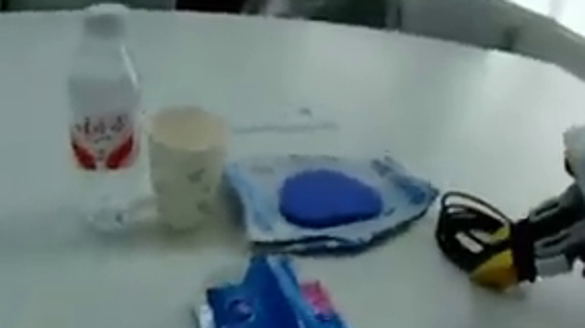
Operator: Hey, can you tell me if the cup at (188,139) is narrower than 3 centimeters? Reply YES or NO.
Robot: NO.
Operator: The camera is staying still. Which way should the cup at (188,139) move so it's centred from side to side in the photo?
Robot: Right.
